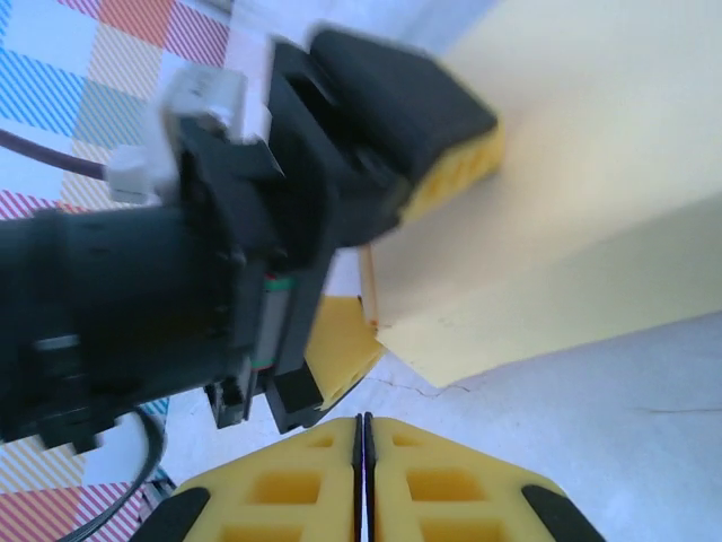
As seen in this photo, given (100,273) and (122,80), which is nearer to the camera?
(100,273)

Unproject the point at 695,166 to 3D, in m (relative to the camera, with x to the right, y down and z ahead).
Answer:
(0.076, -0.024, 0.098)

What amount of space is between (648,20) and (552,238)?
6.0cm

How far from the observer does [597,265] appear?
11.9cm

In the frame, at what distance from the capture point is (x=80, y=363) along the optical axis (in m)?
0.099

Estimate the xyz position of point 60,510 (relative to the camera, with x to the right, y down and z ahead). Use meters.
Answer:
(-0.361, 0.291, 0.536)

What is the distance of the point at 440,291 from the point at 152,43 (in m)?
0.685

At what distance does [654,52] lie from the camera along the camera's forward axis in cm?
10.9

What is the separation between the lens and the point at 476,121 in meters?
0.110

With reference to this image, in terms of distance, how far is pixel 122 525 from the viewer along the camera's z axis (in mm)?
576

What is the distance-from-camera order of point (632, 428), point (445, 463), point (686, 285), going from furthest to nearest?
point (632, 428) > point (686, 285) > point (445, 463)

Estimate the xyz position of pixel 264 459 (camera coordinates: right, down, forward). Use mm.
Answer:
(-15, 30, 71)

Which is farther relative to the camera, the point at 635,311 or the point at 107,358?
the point at 635,311

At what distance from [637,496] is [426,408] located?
9.2cm

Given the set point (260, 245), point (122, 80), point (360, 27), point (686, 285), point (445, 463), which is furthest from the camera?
point (122, 80)

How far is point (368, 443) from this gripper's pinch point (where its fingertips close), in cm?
1.8

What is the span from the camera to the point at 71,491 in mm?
544

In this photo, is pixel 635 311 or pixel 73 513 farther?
pixel 73 513

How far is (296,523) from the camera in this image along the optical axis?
5.7 cm

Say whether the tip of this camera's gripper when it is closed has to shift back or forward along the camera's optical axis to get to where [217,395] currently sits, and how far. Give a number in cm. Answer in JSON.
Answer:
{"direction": "forward", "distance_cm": 5.3}

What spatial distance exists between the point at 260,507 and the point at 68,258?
0.245 feet

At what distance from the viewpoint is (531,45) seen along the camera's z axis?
0.466 ft

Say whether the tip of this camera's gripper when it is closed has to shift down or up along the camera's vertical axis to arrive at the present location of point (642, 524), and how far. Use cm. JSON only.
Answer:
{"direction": "down", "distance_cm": 4.1}

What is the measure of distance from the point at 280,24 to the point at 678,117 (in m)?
0.462

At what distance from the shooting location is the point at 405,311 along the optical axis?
0.168 meters

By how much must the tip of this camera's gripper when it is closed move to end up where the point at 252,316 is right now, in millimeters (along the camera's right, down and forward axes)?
(-26, -25, 12)
